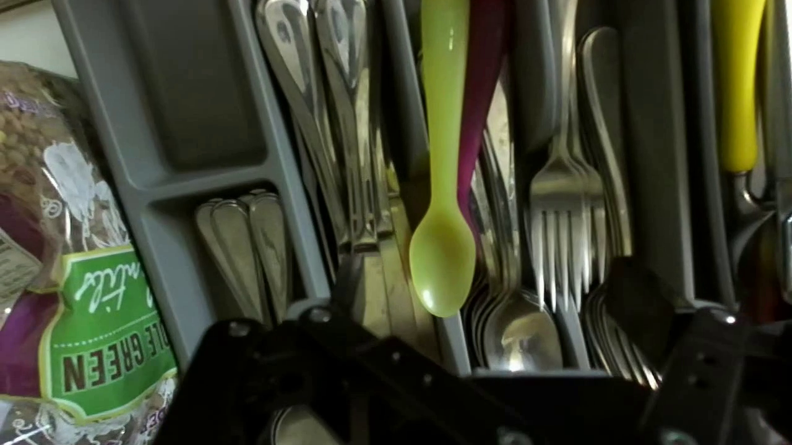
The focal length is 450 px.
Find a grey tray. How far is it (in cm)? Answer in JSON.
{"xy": [169, 60], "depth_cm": 22.0}
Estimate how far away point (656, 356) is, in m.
0.13
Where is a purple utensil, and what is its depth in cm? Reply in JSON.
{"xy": [490, 23], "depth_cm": 20.9}
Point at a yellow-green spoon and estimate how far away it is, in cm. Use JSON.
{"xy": [441, 245], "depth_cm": 22.2}
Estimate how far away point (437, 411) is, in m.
0.08
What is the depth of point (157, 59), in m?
0.22
